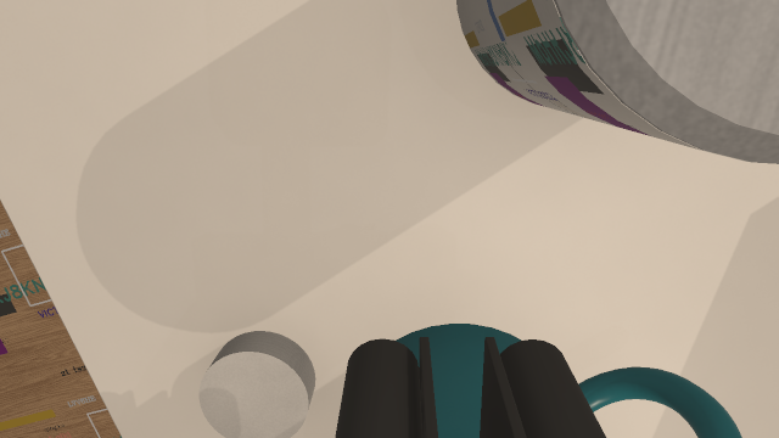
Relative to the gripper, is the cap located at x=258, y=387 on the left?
Yes
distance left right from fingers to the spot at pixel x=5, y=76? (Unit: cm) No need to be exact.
Looks like 14 cm left.
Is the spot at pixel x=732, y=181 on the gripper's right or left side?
For the spot at pixel x=732, y=181, it's right.
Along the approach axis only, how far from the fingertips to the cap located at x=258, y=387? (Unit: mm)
Estimated 73 mm.
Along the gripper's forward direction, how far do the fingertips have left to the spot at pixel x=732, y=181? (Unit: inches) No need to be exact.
4 in ahead.
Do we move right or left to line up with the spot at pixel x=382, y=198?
I'm going with left.
